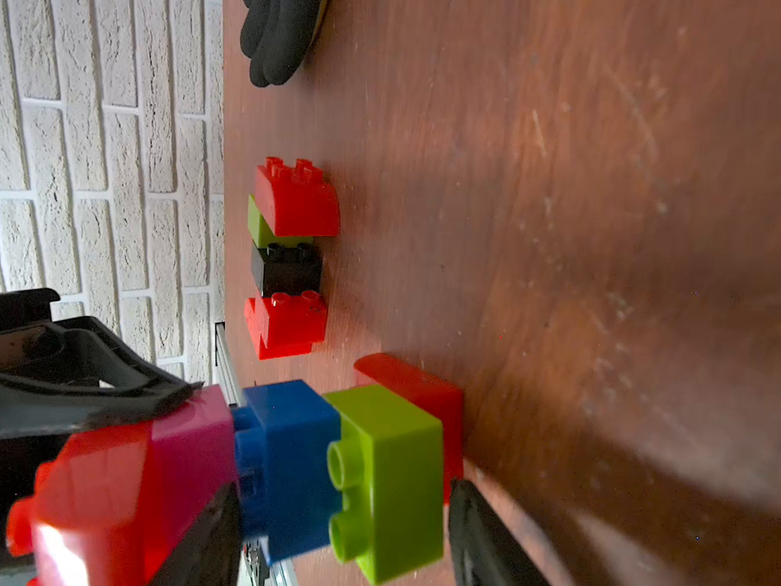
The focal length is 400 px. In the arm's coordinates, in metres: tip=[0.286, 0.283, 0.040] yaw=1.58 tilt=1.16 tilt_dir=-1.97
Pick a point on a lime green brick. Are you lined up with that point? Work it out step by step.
Lime green brick: pixel (387, 456)
Where the gripper would land, going straight down: (352, 505)
Offset right in the image ≈ 0.007 m
Offset up in the image ≈ 0.015 m
Image right, in the arm's axes = (cos(yaw), sin(yaw)) = (cos(1.58), sin(1.58)) = (-0.009, 1.000)
Image up, in the arm's axes = (-sin(yaw), cos(yaw)) = (-1.000, -0.009)
Move = offset right × image right + offset up × image up = 0.007 × (-0.009, 1.000) + 0.015 × (-1.000, -0.009) = (-0.015, 0.007) m
New position = tip + move = (0.286, 0.283) + (-0.015, 0.007) = (0.271, 0.290) m
Distance to move = √((-0.015)² + 0.007²) = 0.017 m
Lined up (within 0.02 m)? 0.017 < 0.02, so yes
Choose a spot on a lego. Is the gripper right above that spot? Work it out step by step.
Lego: pixel (289, 424)
Where the gripper would land, going straight down: (352, 505)
Offset right in the image ≈ -0.009 m
Offset up in the image ≈ 0.018 m
Image right, in the arm's axes = (cos(yaw), sin(yaw)) = (cos(1.58), sin(1.58)) = (-0.009, 1.000)
Image up, in the arm's axes = (-sin(yaw), cos(yaw)) = (-1.000, -0.009)
Move = offset right × image right + offset up × image up = -0.009 × (-0.009, 1.000) + 0.018 × (-1.000, -0.009) = (-0.018, -0.009) m
New position = tip + move = (0.286, 0.283) + (-0.018, -0.009) = (0.268, 0.274) m
Distance to move = √((-0.018)² + (-0.009)²) = 0.02012 m
Lined up (within 0.02 m)? 0.02012 ≥ 0.02, so no
